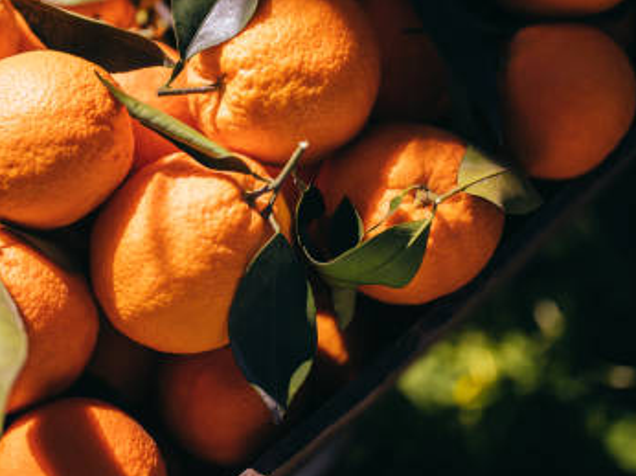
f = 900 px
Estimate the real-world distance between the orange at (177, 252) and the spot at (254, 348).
4.8cm

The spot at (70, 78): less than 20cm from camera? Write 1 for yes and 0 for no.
0

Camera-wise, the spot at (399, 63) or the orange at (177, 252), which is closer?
The orange at (177, 252)

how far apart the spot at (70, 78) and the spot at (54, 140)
2.8cm

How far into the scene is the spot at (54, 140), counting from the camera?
34.5cm

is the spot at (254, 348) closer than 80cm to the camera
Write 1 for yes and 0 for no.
1

